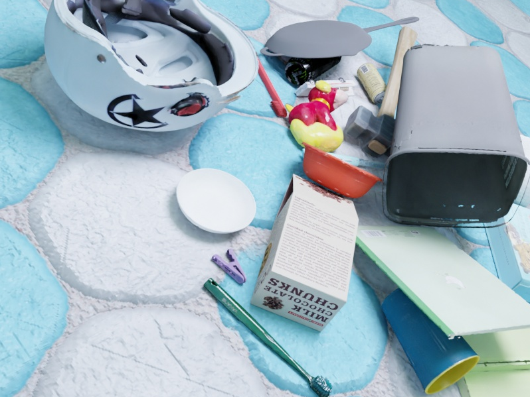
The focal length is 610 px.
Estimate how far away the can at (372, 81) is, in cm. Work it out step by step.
Endpoints: (360, 65), (381, 102)
Actual span ≈ 8.1 cm
Span in the image = √((381 - 360)² + (102 - 65)²) = 43 px
Distance = focal length × actual span / span in the image = 610 × 8.1 / 43 = 114.9 cm
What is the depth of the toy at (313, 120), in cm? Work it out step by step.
Endpoints: (322, 80), (322, 150)
Actual span ≈ 11.6 cm
Span in the image = 150 - 80 = 70 px
Distance = focal length × actual span / span in the image = 610 × 11.6 / 70 = 101.1 cm
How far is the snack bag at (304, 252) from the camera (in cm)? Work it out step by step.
Endpoints: (332, 192), (293, 321)
Actual span ≈ 17.4 cm
Span in the image = √((332 - 293)² + (321 - 192)²) = 135 px
Distance = focal length × actual span / span in the image = 610 × 17.4 / 135 = 78.6 cm
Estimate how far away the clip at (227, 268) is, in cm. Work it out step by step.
Endpoints: (213, 255), (245, 282)
Actual span ≈ 5.0 cm
Span in the image = √((245 - 213)² + (282 - 255)²) = 42 px
Distance = focal length × actual span / span in the image = 610 × 5.0 / 42 = 72.6 cm
